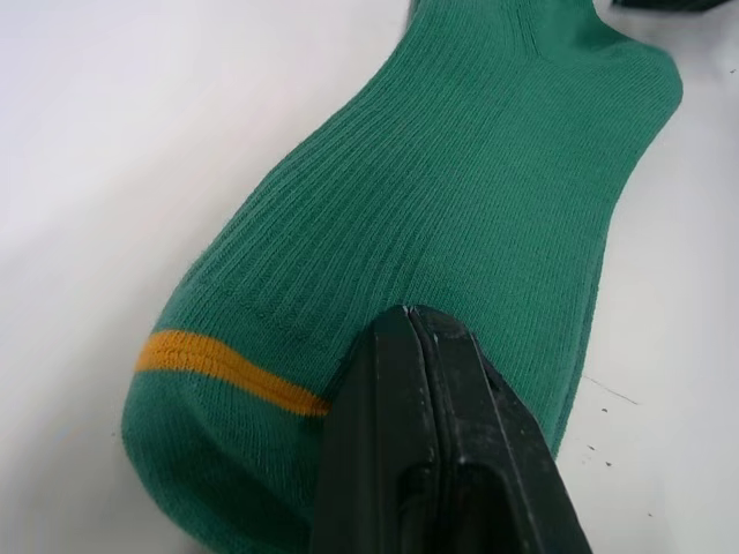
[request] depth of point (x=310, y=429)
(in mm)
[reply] 81 millimetres
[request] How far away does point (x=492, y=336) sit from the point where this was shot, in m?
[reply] 0.100 metres
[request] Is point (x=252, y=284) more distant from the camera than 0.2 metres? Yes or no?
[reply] no
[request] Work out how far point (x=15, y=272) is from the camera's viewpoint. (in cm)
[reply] 10.8 centimetres
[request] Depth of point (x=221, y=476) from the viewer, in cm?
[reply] 7.3 centimetres
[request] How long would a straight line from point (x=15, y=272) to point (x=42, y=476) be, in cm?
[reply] 5.1 centimetres
